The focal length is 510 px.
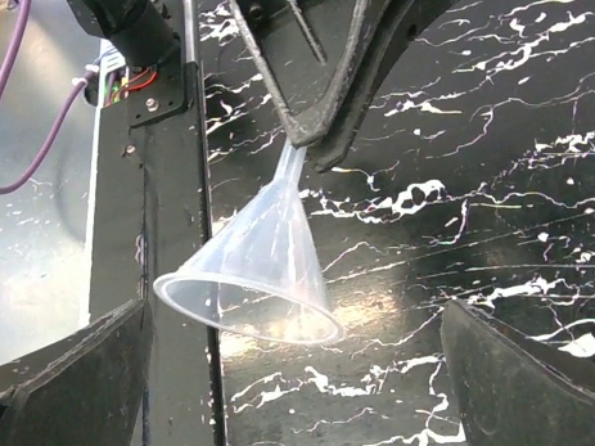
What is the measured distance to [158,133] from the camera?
53.5 cm

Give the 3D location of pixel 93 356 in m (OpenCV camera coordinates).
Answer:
(-0.042, 0.028, 0.103)

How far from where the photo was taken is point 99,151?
21.81 inches

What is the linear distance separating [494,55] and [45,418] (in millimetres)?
450

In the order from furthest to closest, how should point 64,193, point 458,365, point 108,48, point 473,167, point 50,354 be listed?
point 108,48 → point 64,193 → point 473,167 → point 458,365 → point 50,354

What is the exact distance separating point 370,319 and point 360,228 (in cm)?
7.7

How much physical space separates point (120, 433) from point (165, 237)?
0.361 metres

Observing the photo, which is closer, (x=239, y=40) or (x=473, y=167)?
(x=473, y=167)

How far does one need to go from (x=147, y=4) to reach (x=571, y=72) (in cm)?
41.0

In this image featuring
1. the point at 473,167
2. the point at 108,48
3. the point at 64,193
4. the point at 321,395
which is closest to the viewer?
the point at 321,395

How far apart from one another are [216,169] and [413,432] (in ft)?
0.964

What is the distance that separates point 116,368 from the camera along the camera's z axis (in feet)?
0.380

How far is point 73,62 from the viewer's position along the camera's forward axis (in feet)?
2.138

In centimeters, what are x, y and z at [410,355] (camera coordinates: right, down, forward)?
(7.9, 9.3, 34.7)

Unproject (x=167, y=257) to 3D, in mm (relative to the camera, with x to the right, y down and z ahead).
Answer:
(-117, 32, 455)

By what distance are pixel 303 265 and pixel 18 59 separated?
0.714 meters

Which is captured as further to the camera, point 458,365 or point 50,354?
point 458,365

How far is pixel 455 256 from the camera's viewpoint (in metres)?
0.368

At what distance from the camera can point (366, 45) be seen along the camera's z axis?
19.4 cm

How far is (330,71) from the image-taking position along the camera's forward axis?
0.613 ft

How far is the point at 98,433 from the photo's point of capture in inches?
4.12

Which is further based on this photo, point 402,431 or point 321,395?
point 321,395

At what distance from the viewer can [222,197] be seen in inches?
18.47
